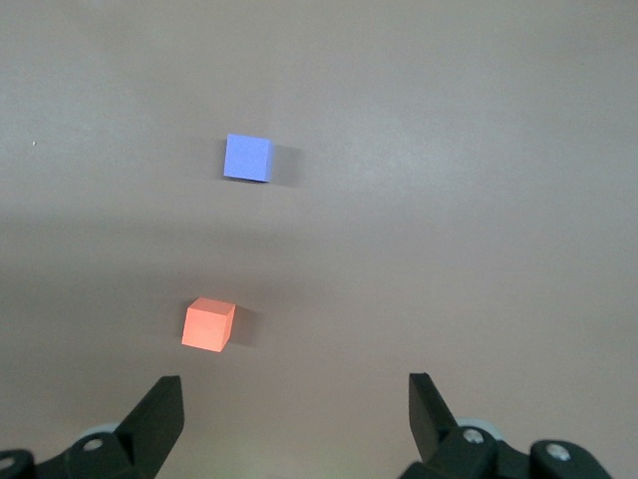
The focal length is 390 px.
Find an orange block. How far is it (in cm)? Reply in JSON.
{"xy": [208, 323], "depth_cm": 59.0}
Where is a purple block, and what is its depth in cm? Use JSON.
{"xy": [247, 157], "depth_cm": 55.4}
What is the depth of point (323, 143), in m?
0.605
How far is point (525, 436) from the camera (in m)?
0.677
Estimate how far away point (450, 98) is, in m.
0.592
